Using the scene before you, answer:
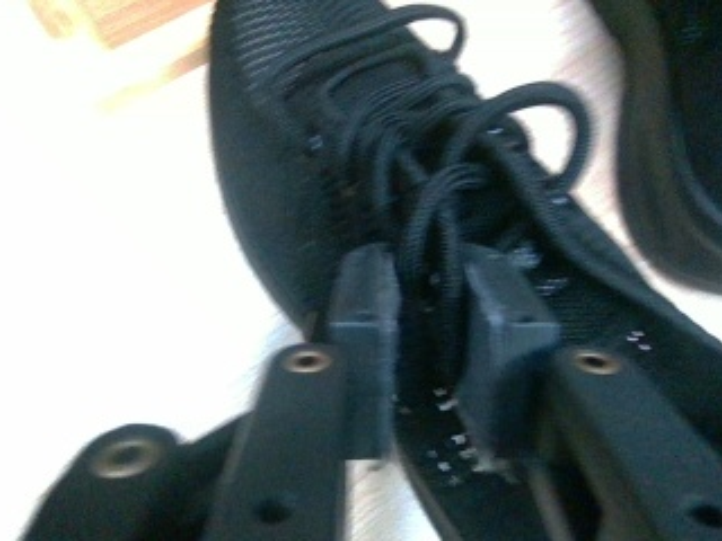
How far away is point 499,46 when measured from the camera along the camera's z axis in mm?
232

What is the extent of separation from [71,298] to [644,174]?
0.768ft

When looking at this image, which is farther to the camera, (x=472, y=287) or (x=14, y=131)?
(x=14, y=131)

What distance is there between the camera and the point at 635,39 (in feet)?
0.693

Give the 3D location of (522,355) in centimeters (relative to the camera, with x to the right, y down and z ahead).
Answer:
(2.6, 1.4, 7.8)

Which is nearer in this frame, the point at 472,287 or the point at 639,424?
the point at 639,424

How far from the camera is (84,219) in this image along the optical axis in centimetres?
20.7

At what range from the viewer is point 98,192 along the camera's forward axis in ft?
0.691

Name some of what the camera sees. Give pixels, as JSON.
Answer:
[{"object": "black laces", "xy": [441, 215]}]

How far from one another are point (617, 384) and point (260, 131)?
141 millimetres

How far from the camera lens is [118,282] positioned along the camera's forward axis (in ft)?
0.653

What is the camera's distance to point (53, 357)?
190 mm

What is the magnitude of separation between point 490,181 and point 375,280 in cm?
5.1

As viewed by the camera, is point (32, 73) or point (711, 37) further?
point (32, 73)

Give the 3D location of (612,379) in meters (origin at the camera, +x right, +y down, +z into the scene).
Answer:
(0.036, 0.015, 0.068)

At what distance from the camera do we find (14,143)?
0.217 meters

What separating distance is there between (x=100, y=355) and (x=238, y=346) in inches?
2.07

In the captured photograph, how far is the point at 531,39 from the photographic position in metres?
0.233
